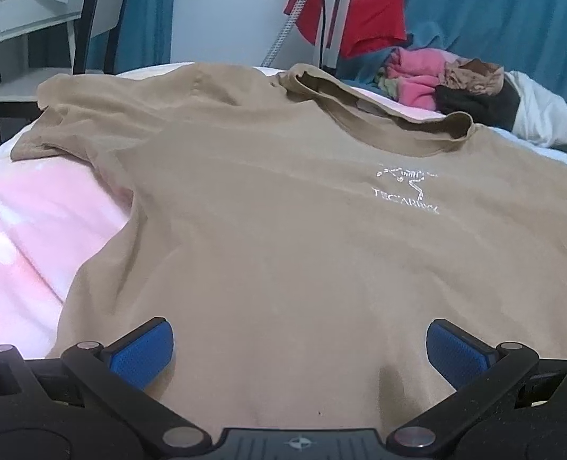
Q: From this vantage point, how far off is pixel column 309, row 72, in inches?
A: 17.7 inches
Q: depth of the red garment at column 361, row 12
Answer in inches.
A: 42.3 inches
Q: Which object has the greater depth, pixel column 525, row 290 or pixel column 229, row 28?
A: pixel column 229, row 28
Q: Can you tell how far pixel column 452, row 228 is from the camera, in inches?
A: 11.5 inches
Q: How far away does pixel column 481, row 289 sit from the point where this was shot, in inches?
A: 9.4 inches
